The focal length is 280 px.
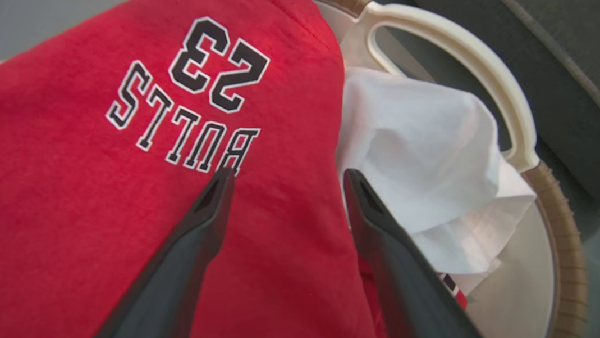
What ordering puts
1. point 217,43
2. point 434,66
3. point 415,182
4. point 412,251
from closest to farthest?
point 412,251 < point 217,43 < point 415,182 < point 434,66

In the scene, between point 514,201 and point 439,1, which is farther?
point 439,1

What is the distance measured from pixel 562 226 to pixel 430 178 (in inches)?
2.71

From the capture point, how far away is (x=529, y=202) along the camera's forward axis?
14.3 centimetres

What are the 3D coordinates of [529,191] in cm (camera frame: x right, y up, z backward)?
(11.3, -1.1, -13.9)

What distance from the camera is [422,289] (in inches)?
2.54

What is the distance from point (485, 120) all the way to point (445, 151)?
24mm

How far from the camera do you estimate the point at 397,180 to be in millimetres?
133

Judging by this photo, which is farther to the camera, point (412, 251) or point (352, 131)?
point (352, 131)

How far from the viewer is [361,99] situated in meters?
0.134

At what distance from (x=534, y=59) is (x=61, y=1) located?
466 millimetres

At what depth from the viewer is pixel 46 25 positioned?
242mm

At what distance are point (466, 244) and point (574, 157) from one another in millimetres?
246

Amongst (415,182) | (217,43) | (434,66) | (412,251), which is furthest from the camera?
(434,66)

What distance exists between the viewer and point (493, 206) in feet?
0.485

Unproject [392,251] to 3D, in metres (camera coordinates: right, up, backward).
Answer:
(0.024, -0.022, -0.074)

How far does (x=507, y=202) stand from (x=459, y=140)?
0.163 feet

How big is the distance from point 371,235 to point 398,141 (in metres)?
0.062

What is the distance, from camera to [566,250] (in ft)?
0.437

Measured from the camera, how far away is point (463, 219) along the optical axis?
0.477 ft

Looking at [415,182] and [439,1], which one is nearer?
[415,182]

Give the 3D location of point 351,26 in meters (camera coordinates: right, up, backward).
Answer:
(0.028, 0.077, -0.146)

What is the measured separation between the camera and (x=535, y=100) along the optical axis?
0.913 feet
